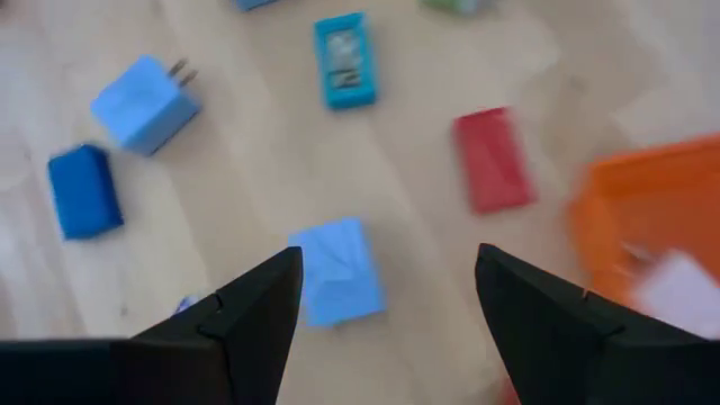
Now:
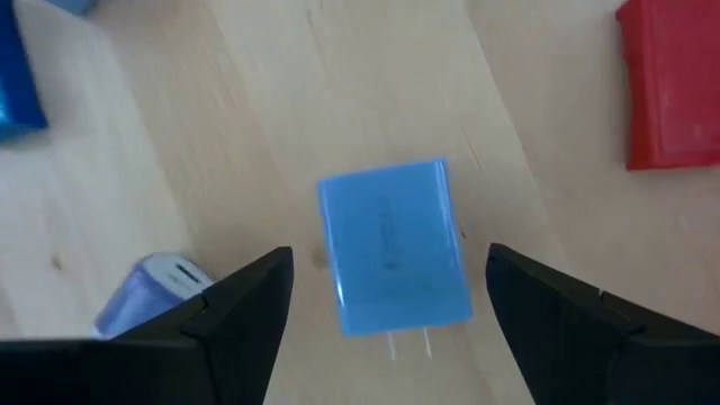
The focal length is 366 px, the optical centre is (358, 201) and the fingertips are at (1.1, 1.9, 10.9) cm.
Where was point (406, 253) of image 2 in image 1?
[345, 270]
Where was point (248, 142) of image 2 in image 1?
[246, 219]
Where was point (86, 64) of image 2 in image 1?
[150, 185]
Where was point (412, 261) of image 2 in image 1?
[348, 275]
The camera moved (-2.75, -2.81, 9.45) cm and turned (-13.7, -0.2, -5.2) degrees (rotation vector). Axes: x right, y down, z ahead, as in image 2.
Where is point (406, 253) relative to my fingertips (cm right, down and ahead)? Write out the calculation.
Same point in image 1: (345, 270)
Lens distortion: small
Without the rotation = (345, 270) rotated by (13.7, 0.2, 5.2) degrees = (344, 180)
Disparity in y = 180 - 253 = -73 px
Pixels from centre = 180 - 201 = -21 px
Depth = (focal length × move down - pixels from centre × move ahead) / disparity = (366 × (-2.81) - (-21) × 9.45) / (-73) = (-1028.46 - (-198.45)) / (-73) = -830.01 / (-73) = 11.4 cm
Right of the camera = (x - centre x) × depth / focal length = (406 - 358) × 11.4 / 366 = 1.5 cm
Down from the camera = (y - centre y) × depth / focal length = (253 - 201) × 11.4 / 366 = 1.6 cm
Offset = (right, down, depth) - fingertips = (1.5, 1.6, 11.4) - (1.1, 1.9, 10.9) = (0.4, -0.3, 0.5) cm
Between the fingers? maybe
